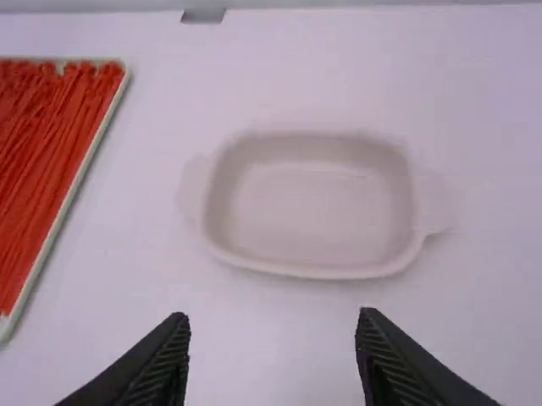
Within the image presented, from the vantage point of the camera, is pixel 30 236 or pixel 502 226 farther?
pixel 30 236

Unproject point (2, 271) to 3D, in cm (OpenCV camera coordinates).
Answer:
(-27.4, 6.5, 33.3)

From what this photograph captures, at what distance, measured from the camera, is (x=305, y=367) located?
26.8cm

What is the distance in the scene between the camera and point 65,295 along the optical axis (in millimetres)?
318

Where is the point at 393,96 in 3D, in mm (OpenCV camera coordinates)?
(140, -127, 381)

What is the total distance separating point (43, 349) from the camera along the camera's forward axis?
0.298 metres

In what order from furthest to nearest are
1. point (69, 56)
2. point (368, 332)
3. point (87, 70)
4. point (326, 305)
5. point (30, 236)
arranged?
point (69, 56) → point (87, 70) → point (30, 236) → point (326, 305) → point (368, 332)

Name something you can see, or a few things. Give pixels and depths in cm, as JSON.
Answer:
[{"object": "white rectangular baking dish", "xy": [308, 268], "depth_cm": 26.9}]

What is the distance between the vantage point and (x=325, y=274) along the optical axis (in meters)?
0.263

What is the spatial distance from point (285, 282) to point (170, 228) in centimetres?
13.0

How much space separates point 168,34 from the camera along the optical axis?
48.0 centimetres

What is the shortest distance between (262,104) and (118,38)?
266 millimetres

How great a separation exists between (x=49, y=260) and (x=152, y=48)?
12.41 inches

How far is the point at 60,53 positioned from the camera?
1.604 feet

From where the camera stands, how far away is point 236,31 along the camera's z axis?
46.7 cm

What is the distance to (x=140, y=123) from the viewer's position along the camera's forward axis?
408 mm

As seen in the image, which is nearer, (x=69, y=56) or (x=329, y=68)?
(x=329, y=68)

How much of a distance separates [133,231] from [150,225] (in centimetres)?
1.8
